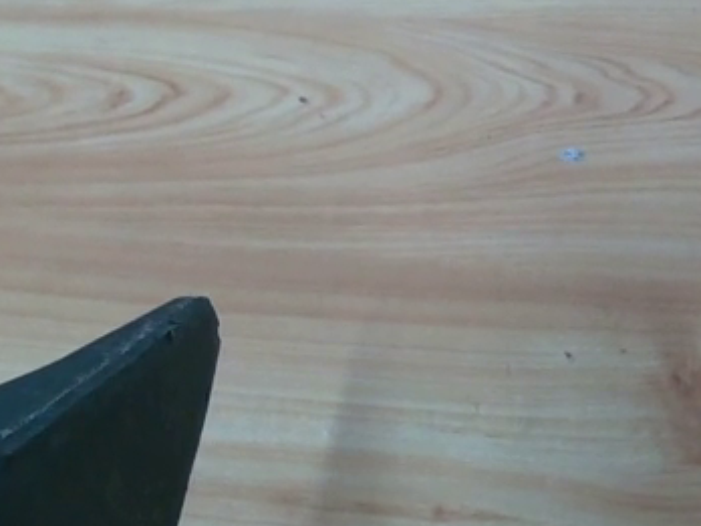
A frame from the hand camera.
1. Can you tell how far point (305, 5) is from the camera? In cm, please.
29.7 cm
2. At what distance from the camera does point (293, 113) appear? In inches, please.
10.9 in
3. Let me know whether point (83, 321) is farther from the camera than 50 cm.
no
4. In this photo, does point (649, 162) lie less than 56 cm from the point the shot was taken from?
yes
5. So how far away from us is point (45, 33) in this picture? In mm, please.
315 mm
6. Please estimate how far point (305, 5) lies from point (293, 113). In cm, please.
4.6 cm
